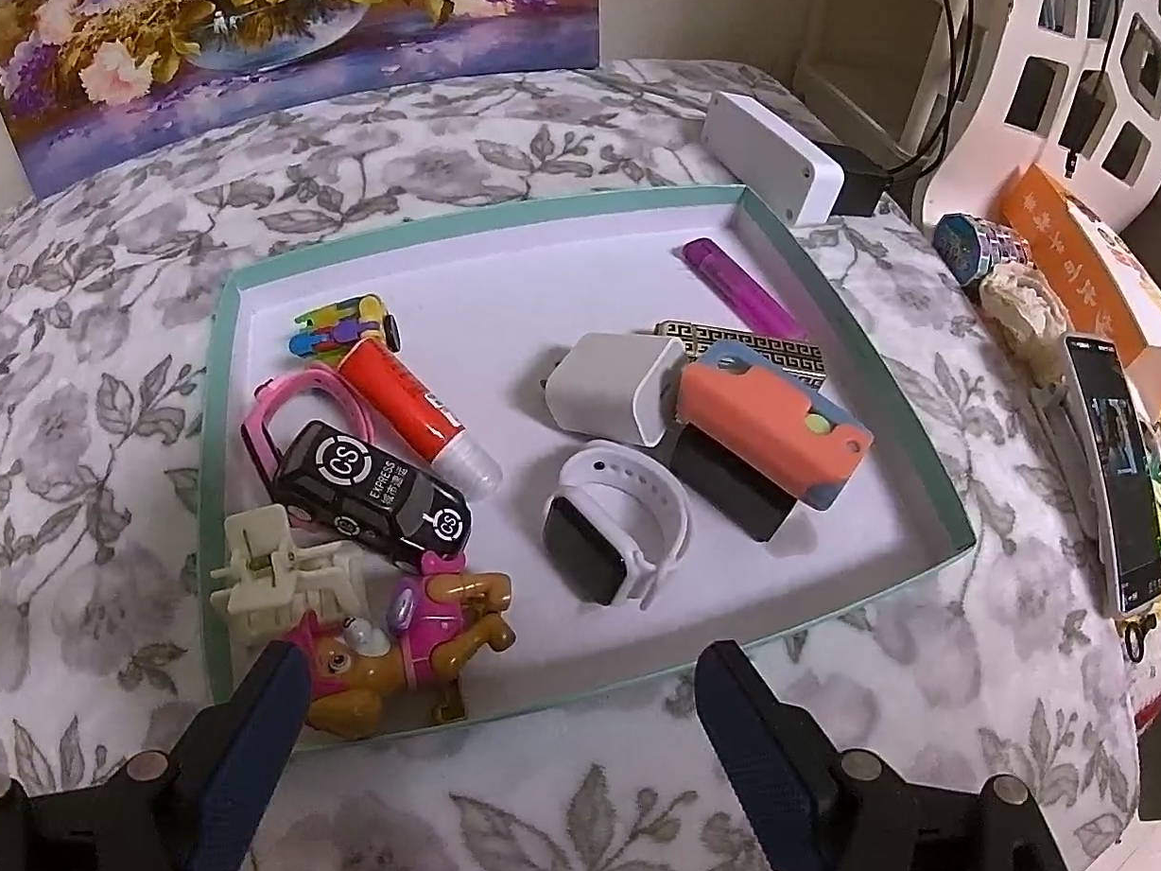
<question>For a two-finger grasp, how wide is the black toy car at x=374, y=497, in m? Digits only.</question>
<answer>0.032</answer>
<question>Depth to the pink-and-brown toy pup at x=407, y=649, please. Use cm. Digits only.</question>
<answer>17.5</answer>
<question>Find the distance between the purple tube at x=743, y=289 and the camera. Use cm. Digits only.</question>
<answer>26.2</answer>
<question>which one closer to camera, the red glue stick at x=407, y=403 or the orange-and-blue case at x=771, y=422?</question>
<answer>orange-and-blue case</answer>
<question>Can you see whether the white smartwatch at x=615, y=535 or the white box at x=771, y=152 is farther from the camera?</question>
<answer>white box</answer>
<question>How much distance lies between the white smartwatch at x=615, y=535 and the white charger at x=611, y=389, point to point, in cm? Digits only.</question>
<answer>5.5</answer>
